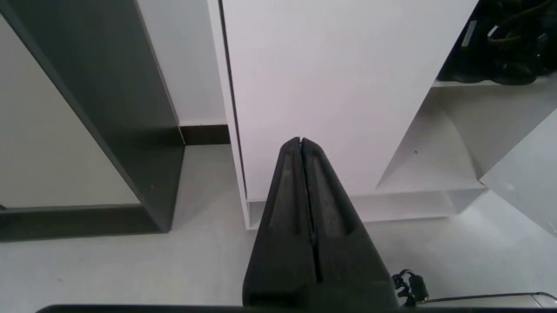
Q: More than 20 cm between the camera and point <57, 178>?
A: yes
Q: Please report the distance between the lens and point <500, 56>. Use centimeters.
A: 39.1 cm
Q: Check which of point <228, 289> and point <43, 180> is farther from the camera.
A: point <228, 289>
Q: Please report the distance between the lens and point <104, 26>. Use centimeters.
A: 36.8 cm
Q: Checking: how far is point <498, 258> from my camera right now, in centimeters?
A: 57.4 cm
Q: Tell me the distance from the viewpoint to point <428, 157>. Use centimeters.
A: 54.4 cm
Q: Can you estimate how far point <57, 178> is from point <498, 258>, in centimeters?
A: 80.6 cm
Q: Q: distance between point <228, 289> and point <104, 26>, in centimeters?
A: 46.1 cm
